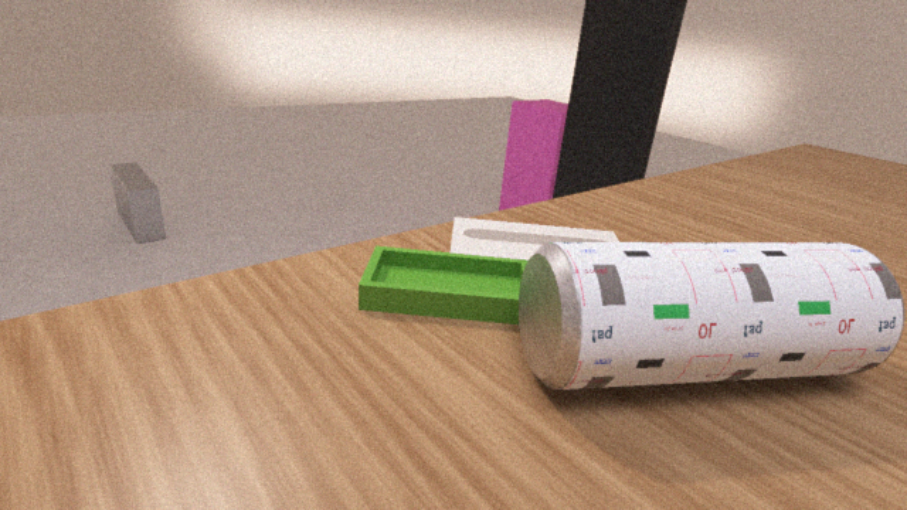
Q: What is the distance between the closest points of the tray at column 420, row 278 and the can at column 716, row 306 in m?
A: 0.009
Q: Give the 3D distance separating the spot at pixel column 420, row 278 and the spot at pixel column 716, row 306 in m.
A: 0.133
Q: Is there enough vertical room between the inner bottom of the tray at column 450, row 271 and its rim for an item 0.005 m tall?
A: Yes.
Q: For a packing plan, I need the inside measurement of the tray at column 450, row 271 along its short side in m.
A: 0.034
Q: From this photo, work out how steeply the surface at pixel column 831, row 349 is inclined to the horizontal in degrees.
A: 88
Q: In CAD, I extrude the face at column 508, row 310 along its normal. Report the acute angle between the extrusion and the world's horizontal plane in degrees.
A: 0
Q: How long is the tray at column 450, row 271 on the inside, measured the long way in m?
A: 0.070
